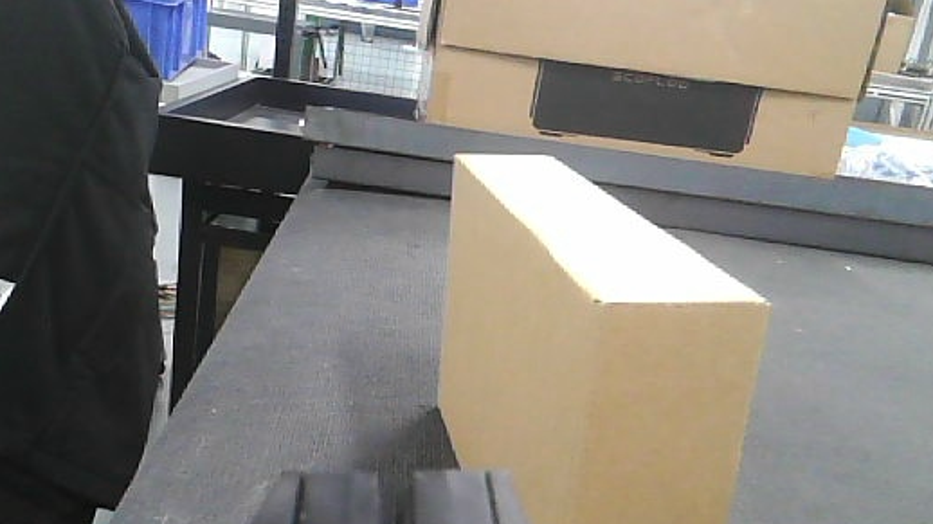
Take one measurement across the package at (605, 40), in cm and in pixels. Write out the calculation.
Physical span ≈ 47.9 cm
Edge pixels: (423, 15), (868, 76)
Span in pixels = √((868 − 423)² + (76 − 15)²) = 449 px
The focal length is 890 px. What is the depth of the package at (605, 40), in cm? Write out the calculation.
Depth = focal length × physical span ÷ span in pixels = 890 × 47.9 ÷ 449 = 94.9 cm
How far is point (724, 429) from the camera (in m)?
0.281
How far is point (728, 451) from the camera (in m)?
0.283
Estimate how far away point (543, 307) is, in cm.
31.5
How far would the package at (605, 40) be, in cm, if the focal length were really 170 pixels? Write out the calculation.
Depth = focal length × physical span ÷ span in pixels = 170 × 47.9 ÷ 449 = 18.1 cm
